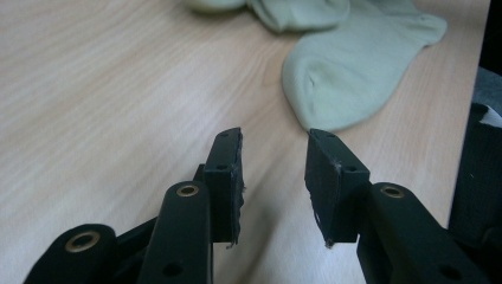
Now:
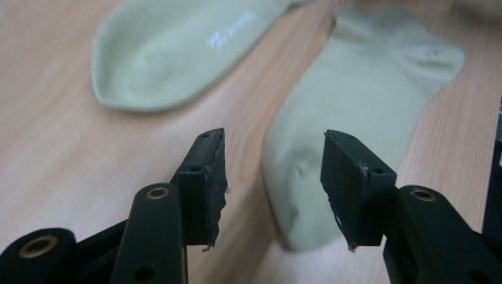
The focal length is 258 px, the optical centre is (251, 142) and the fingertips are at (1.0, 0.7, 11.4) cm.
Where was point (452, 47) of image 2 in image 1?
[437, 17]
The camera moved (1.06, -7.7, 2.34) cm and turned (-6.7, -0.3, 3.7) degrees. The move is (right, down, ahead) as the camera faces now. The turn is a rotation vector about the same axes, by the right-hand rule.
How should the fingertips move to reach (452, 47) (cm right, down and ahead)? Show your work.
In image 1: (437, 17)
Lens distortion: small
With the camera's turn undone = (437, 17) rotated by (6.7, 0.3, -3.7) degrees = (442, -36)
Disparity in y = -36 - 47 = -83 px
Pixels from centre = -36 - 142 = -178 px
Depth = (focal length * move down - pixels from centre * move ahead) / disparity = (258 * (-7.7) - (-178) * 2.34) / (-83) = (-1986.6 - (-416.52)) / (-83) = -1570.08 / (-83) = 18.9 cm
Right of the camera ≈ 15.0 cm
Down from the camera ≈ -7.0 cm
Offset = (right, down, depth) - fingertips = (15.0, -7.0, 18.9) - (1.0, 0.7, 11.4) = (14.0, -7.7, 7.5) cm
Between the fingers? no
